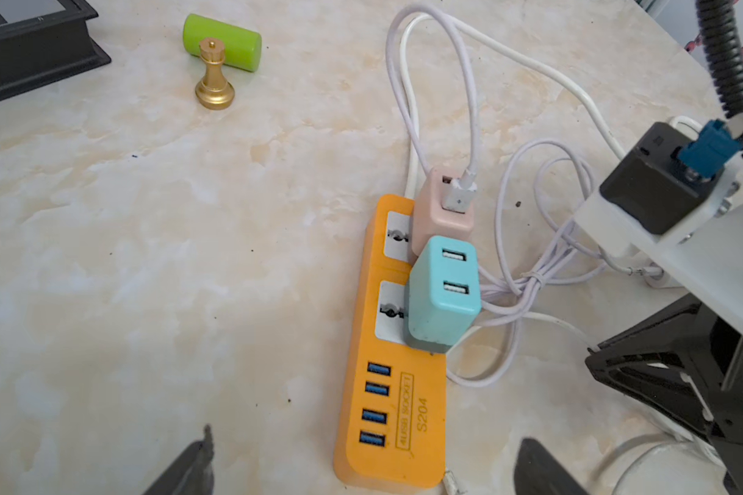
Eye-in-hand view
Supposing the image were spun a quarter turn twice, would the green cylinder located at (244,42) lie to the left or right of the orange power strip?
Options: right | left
right
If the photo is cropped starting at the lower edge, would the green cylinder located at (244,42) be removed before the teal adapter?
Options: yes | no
no
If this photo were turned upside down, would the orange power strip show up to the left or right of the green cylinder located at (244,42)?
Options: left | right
left
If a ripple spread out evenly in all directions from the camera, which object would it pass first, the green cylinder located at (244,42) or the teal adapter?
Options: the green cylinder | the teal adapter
the teal adapter
